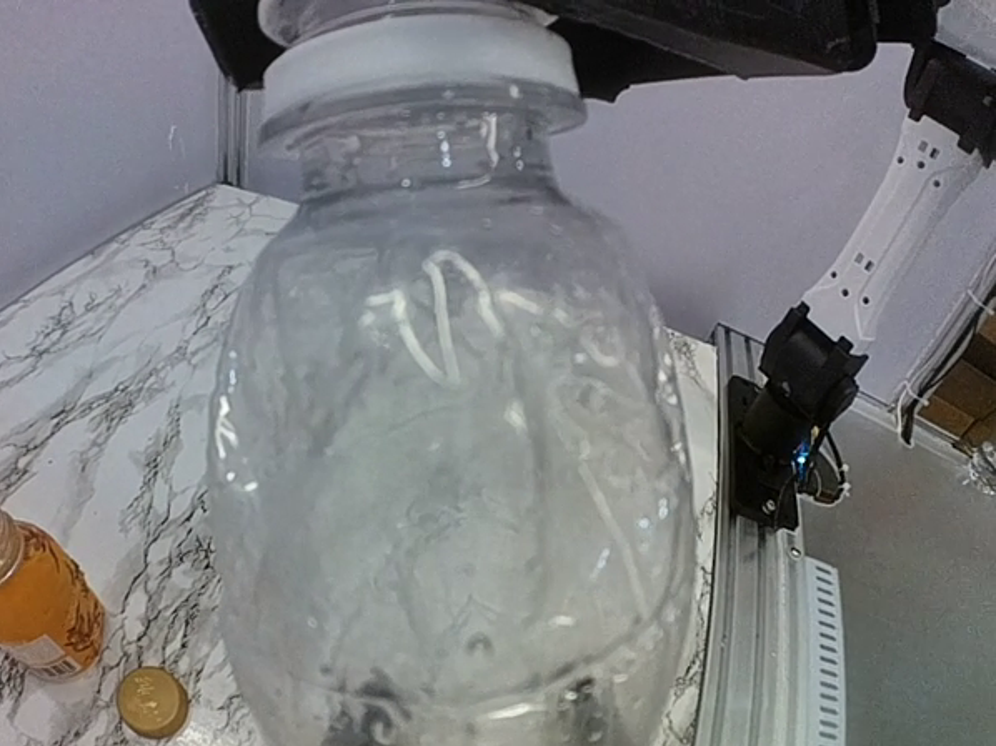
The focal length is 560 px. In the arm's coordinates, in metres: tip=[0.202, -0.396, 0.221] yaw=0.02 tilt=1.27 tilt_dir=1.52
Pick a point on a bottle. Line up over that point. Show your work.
Bottle: at (27, 598)
Spot straight below the gripper: below the picture
Error right in the picture ≈ -0.182 m
Error up in the picture ≈ 0.051 m
Picture right, in the arm's axes = (cos(yaw), sin(yaw)) = (cos(0.02), sin(0.02)) = (1.000, 0.020)
Picture up, in the arm's axes = (-sin(yaw), cos(yaw)) = (-0.020, 1.000)
Move = error right · picture right + error up · picture up = -0.182 · (1.000, 0.020) + 0.051 · (-0.020, 1.000) = (-0.183, 0.047) m
Target = tip + move = (0.202, -0.396) + (-0.183, 0.047) = (0.019, -0.349) m
Distance to move = √((-0.183)² + 0.047²) = 0.189 m
Lined up already (within 0.02 m)? 0.189 ≥ 0.02, so no
